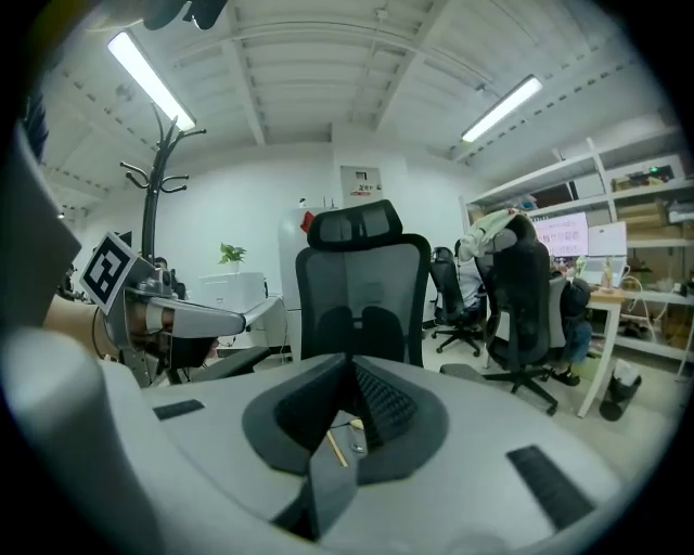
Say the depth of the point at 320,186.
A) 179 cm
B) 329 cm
A)
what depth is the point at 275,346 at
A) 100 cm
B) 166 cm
B)
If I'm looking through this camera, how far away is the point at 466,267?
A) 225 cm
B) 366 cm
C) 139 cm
C)
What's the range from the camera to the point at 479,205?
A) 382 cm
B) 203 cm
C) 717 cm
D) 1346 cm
B)
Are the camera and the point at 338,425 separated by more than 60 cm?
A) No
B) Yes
A)
